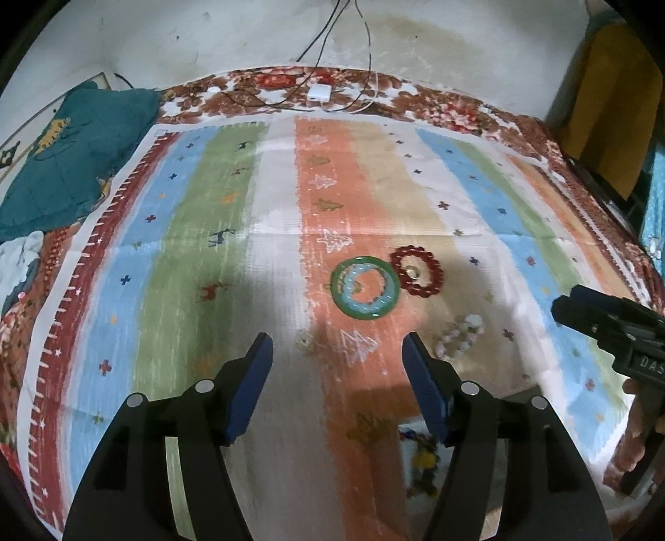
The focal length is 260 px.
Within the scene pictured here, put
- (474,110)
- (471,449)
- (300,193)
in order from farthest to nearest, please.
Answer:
(474,110), (300,193), (471,449)

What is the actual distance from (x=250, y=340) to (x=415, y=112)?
800 millimetres

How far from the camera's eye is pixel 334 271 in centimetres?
28.7

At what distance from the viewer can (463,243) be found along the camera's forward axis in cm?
34.2

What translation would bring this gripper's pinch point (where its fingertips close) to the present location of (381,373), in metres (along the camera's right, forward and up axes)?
(0.041, 0.091, -0.056)

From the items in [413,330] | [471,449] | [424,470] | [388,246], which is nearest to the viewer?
[471,449]

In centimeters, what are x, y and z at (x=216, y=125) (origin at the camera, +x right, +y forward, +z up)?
(-29.5, 50.1, 36.6)

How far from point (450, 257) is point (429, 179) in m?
0.20

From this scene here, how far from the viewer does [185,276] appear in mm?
255

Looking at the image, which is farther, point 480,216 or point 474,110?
point 474,110

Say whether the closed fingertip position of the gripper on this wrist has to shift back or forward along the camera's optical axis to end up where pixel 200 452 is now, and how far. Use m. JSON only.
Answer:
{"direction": "back", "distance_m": 0.084}

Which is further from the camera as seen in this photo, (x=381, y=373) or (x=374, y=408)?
(x=381, y=373)

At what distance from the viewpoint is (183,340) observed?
21.2 cm

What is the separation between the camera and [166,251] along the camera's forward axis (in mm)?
273

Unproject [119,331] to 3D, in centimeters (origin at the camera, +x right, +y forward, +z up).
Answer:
(-24.0, 20.1, -6.2)

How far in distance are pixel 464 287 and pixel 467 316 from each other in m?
0.04

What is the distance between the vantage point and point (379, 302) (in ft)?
0.88

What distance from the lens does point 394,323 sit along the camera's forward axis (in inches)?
10.06

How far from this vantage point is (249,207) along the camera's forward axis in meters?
0.33

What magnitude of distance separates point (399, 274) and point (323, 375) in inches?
5.79

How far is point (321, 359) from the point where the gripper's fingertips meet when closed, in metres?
0.10

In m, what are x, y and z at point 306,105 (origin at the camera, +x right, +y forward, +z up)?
(-0.085, 0.605, 0.476)

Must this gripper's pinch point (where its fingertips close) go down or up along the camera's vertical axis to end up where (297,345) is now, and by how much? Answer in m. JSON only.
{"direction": "down", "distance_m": 0.031}

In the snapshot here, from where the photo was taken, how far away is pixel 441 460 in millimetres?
170

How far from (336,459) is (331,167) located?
0.42 meters

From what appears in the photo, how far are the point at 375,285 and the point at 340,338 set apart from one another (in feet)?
0.25

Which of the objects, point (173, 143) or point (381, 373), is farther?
point (173, 143)
